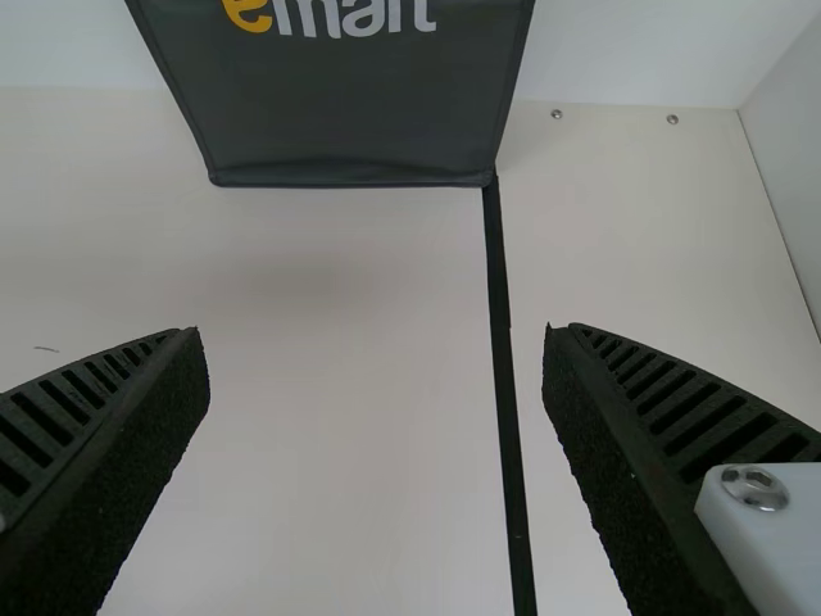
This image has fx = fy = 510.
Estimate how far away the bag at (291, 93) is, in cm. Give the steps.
True span ~ 29.0 cm
Edge pixels: (172, 93), (512, 93)
Span in pixels = 512 - 172 = 340 px
Distance = focal length * true span / span in pixels = 510 * 29.0 / 340 = 43.5 cm
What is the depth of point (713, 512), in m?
0.062
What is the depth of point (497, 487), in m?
0.410
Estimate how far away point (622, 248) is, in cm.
51.4
